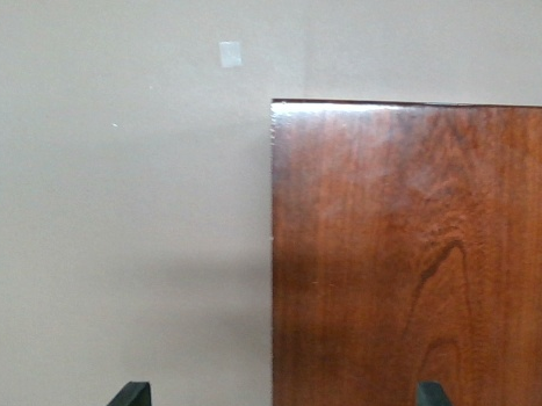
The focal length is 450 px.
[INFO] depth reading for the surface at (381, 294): 37.5 cm
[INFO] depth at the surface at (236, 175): 57.7 cm
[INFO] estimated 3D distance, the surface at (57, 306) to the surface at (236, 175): 28.9 cm
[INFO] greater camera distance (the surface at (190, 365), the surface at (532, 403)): the surface at (190, 365)
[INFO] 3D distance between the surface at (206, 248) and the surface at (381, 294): 27.7 cm
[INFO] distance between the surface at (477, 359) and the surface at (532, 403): 7.1 cm
